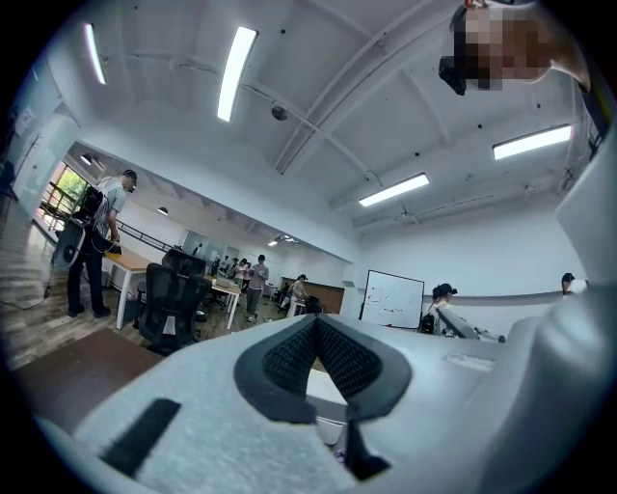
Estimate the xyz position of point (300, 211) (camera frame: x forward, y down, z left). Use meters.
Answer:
(3.215, -0.749, 0.262)

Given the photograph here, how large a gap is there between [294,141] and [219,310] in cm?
400.7

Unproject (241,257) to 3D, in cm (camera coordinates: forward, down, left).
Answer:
(488.9, 43.9, 252.2)

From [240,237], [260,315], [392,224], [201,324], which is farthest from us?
[240,237]

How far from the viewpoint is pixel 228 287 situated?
2.448m

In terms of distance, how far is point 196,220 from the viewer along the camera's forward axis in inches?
167.71

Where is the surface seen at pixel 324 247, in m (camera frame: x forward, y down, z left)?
(3.467, 0.062, -0.300)

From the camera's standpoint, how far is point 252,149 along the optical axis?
2686 millimetres

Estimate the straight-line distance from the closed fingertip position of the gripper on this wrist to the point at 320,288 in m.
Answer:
5.095

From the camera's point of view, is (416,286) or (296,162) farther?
(296,162)

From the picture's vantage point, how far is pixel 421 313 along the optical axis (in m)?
2.130

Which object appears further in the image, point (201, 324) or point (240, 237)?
point (240, 237)

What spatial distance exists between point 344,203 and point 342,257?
4.524 feet

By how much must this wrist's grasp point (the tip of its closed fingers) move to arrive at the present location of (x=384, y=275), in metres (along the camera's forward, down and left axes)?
(2.230, 0.478, -1.244)

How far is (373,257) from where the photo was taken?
3.585 meters

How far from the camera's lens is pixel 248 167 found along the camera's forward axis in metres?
2.650

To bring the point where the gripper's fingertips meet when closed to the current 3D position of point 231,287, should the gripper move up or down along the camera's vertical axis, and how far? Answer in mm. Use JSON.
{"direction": "down", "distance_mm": 778}

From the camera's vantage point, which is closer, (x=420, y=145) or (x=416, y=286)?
(x=420, y=145)

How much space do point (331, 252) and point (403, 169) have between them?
2362 millimetres

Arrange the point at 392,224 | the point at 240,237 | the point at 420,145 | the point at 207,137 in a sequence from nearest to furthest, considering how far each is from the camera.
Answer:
1. the point at 420,145
2. the point at 207,137
3. the point at 392,224
4. the point at 240,237

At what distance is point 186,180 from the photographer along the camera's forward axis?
78.88 inches

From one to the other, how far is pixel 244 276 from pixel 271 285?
1.417m

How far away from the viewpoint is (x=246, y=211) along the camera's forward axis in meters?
2.582

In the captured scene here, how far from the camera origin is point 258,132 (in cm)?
225.6

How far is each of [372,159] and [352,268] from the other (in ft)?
8.897

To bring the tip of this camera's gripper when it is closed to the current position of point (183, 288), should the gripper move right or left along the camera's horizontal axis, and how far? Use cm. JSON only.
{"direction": "left", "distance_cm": 95.1}

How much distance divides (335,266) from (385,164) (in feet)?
10.862
